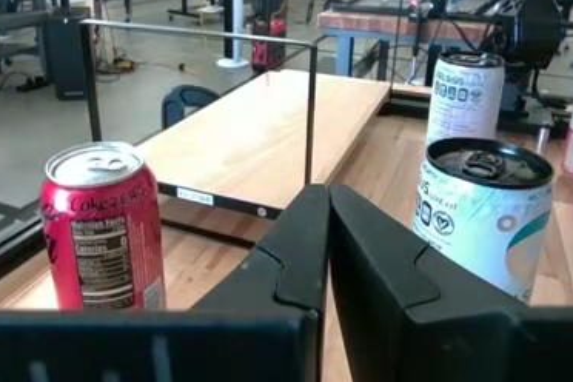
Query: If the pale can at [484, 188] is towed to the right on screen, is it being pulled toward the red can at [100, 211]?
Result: No
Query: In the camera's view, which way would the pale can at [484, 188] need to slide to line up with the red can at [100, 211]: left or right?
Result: Left
